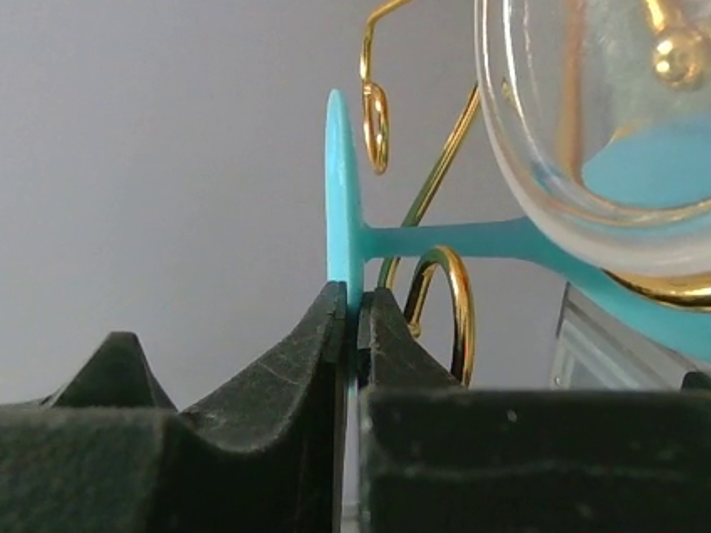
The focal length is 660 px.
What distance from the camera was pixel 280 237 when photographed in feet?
2.02

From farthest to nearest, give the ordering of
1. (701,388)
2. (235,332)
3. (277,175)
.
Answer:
(235,332) → (277,175) → (701,388)

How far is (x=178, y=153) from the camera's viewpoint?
1.864ft

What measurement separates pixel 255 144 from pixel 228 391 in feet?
1.68

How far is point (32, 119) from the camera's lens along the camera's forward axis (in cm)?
53.7

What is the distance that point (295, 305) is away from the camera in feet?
2.13

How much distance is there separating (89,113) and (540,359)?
516mm

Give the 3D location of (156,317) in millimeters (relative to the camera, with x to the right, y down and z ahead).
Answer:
(-184, 47, 626)

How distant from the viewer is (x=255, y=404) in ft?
0.27

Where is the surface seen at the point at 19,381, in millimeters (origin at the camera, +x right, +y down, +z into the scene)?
(-309, 105, 627)

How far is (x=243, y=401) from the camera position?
0.08 metres

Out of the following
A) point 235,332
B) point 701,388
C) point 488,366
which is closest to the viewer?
point 701,388

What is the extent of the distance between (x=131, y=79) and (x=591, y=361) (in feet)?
1.65

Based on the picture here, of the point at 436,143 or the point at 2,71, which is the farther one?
the point at 436,143

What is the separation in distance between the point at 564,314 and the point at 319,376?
0.66 metres

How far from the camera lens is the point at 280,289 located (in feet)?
2.09

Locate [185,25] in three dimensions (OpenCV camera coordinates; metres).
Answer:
(-0.138, -0.195, 0.528)

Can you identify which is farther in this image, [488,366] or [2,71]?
[488,366]

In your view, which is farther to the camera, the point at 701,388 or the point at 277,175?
the point at 277,175

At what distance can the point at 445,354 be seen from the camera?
70.0 cm

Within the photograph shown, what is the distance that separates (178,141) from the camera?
564 mm

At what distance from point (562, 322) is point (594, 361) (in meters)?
0.07

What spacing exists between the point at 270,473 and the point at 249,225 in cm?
56.7
